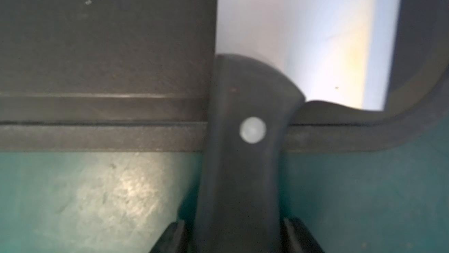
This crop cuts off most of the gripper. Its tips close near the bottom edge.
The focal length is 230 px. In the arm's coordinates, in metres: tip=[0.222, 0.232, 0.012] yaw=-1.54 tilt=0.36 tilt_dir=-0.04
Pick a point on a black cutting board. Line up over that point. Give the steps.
Black cutting board: pixel (42, 18)
Going straight down, the gripper lands at: (239, 246)
Gap right in the image ≈ -0.072 m
Gap up in the image ≈ 0.083 m
Image right, in the arm's axes = (cos(yaw), sin(yaw)) = (cos(-1.54), sin(-1.54)) = (0.031, -1.000)
Image up, in the arm's axes = (-sin(yaw), cos(yaw)) = (1.000, 0.031)
Move = gap right * image right + gap up * image up = -0.072 * (0.031, -1.000) + 0.083 * (1.000, 0.031) = (0.081, 0.075) m
Target = tip + move = (0.222, 0.232) + (0.081, 0.075) = (0.303, 0.307) m
Distance to move = sqrt(0.081^2 + 0.075^2) = 0.110 m
Lined up to begin with (within 0.02 m)? 0.110 >= 0.02, so no
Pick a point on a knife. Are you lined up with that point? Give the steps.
Knife: pixel (241, 160)
Going straight down, the gripper lands at: (239, 246)
Gap right in the image ≈ 0.000 m
Gap up in the image ≈ 0.038 m
Image right, in the arm's axes = (cos(yaw), sin(yaw)) = (cos(-1.54), sin(-1.54)) = (0.031, -1.000)
Image up, in the arm's axes = (-sin(yaw), cos(yaw)) = (1.000, 0.031)
Move = gap right * image right + gap up * image up = 0.000 * (0.031, -1.000) + 0.038 * (1.000, 0.031) = (0.038, 0.001) m
Target = tip + move = (0.222, 0.232) + (0.038, 0.001) = (0.260, 0.233) m
Distance to move = sqrt(0.038^2 + 0.001^2) = 0.038 m
Lined up (within 0.02 m)? 0.038 >= 0.02, so no
